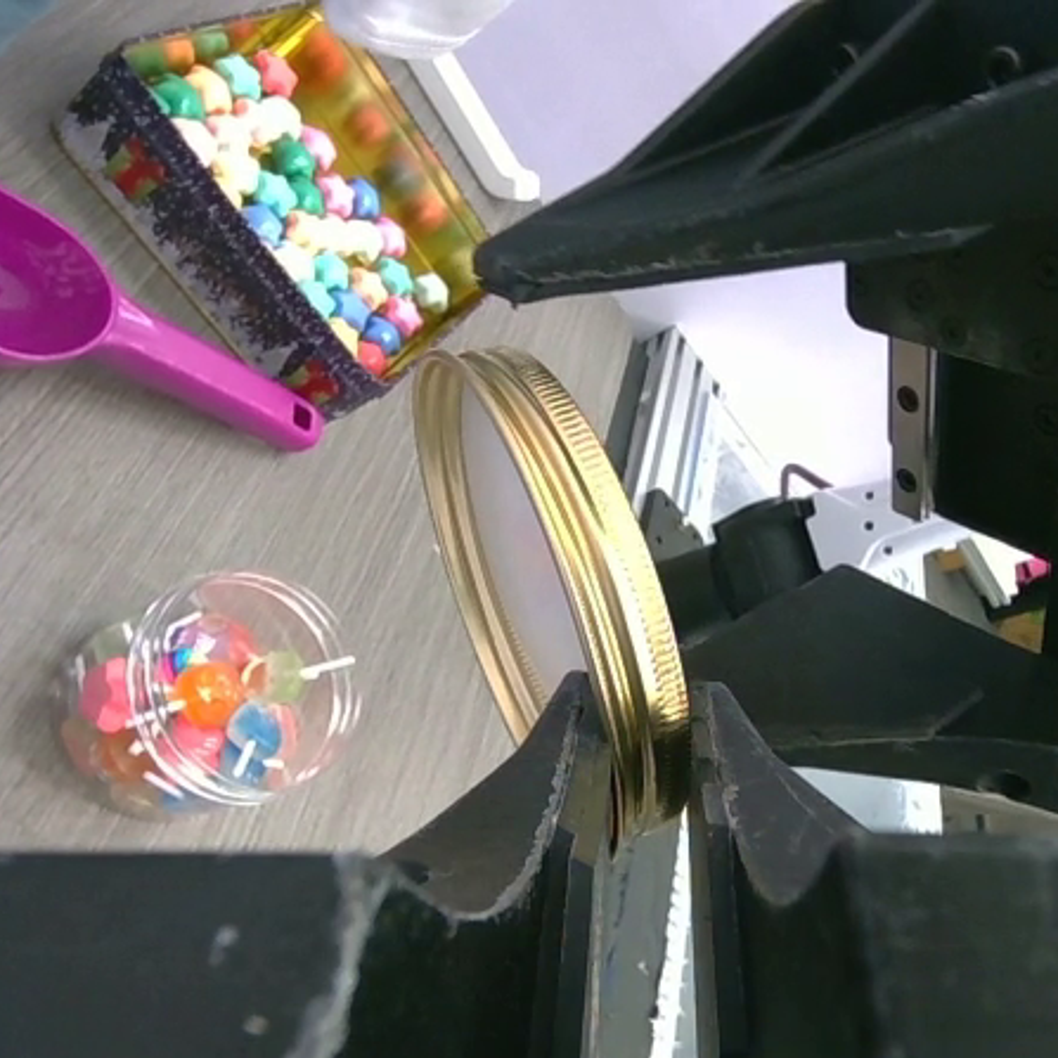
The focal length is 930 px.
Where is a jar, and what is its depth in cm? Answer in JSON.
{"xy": [209, 704], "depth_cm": 32.1}
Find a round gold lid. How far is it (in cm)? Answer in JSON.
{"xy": [536, 455], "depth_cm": 11.6}
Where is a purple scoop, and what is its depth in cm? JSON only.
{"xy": [5, 285], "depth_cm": 33.1}
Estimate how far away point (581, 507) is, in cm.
11.3
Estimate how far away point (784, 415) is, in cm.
92.6
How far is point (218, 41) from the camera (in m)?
0.449
